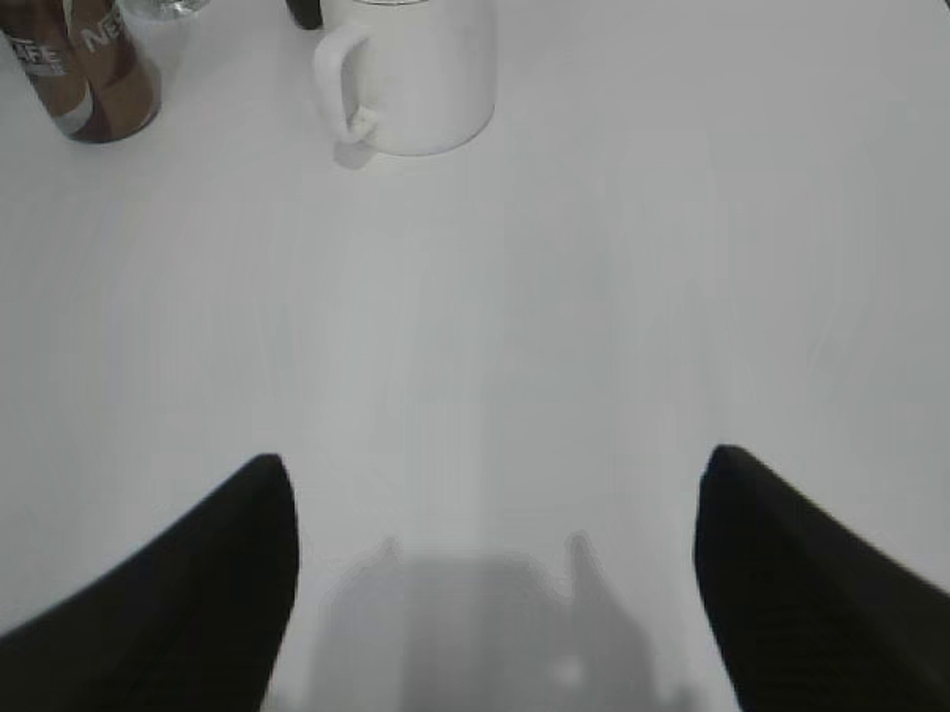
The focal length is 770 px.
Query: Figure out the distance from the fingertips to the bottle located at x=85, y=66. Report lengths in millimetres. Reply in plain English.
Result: The bottle located at x=85, y=66 is 380 mm away.
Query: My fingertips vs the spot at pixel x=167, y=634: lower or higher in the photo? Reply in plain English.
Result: In the photo, the fingertips appear higher than the spot at pixel x=167, y=634.
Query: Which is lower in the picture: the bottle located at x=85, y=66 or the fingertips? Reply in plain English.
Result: In the picture, the fingertips appear lower than the bottle located at x=85, y=66.
